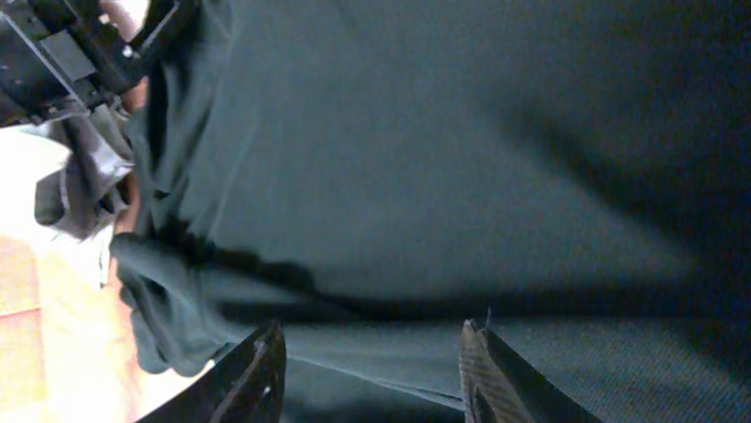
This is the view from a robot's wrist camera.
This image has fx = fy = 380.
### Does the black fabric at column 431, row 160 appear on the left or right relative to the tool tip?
right

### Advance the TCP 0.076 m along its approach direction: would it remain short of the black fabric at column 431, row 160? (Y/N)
Y

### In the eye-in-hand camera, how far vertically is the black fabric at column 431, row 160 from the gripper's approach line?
up 0.019 m

